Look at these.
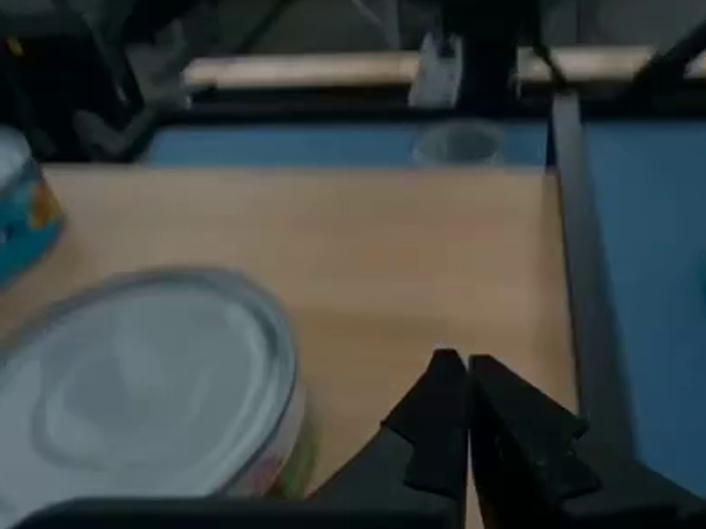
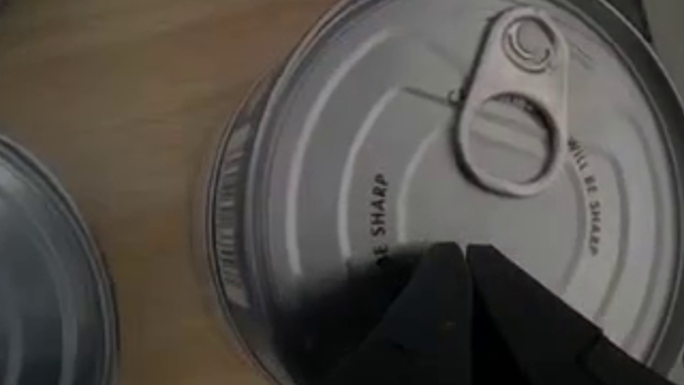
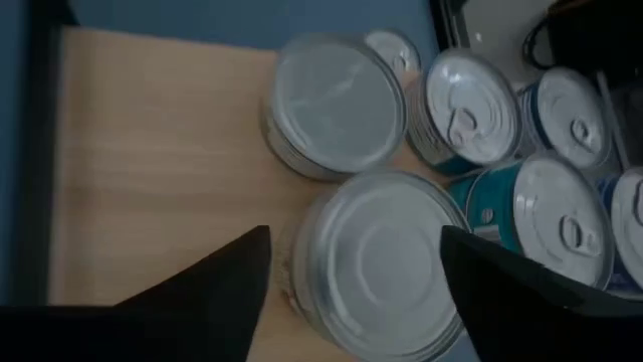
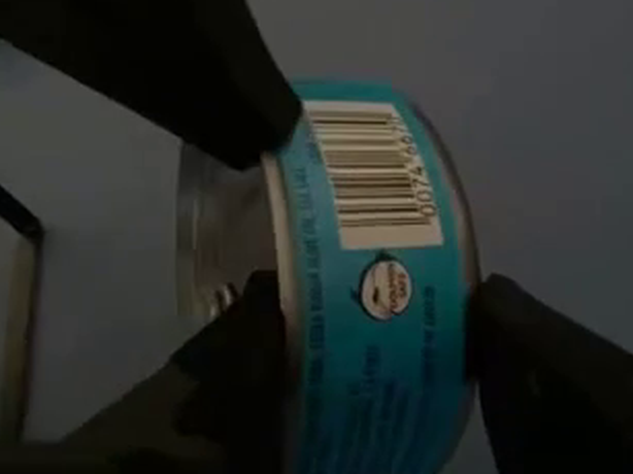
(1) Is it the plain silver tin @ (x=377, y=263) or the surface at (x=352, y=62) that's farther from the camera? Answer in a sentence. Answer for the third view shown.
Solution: For the plain silver tin @ (x=377, y=263) versus the surface at (x=352, y=62), the deeper object is the surface at (x=352, y=62).
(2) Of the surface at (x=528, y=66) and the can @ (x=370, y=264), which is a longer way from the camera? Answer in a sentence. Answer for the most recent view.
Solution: Out of the surface at (x=528, y=66) and the can @ (x=370, y=264), the one further from the camera is the surface at (x=528, y=66).
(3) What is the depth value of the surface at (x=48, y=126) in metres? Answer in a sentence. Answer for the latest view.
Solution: In camera coordinates, the surface at (x=48, y=126) has a depth of 0.332 metres.
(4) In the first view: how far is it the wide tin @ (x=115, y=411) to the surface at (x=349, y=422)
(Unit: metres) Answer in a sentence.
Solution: Between the wide tin @ (x=115, y=411) and the surface at (x=349, y=422), the distance is 0.060 metres.
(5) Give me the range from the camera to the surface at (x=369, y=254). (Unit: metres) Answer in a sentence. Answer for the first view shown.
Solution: Seen from the camera, the surface at (x=369, y=254) lies at a depth of 0.220 metres.
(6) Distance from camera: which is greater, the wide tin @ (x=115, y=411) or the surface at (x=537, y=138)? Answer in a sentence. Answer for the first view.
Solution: Depth comparison of the wide tin @ (x=115, y=411) and the surface at (x=537, y=138): the farther is the surface at (x=537, y=138).
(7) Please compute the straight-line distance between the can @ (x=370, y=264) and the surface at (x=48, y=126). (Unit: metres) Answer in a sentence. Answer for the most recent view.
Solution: The distance separating the can @ (x=370, y=264) and the surface at (x=48, y=126) is roughly 0.284 metres.
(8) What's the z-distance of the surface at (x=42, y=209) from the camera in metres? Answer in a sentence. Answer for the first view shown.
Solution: Looking through the camera, the surface at (x=42, y=209) is about 0.255 metres away.
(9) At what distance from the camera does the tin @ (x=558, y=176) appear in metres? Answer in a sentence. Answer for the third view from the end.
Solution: As far as I can tell, the tin @ (x=558, y=176) is 0.118 metres from the camera.
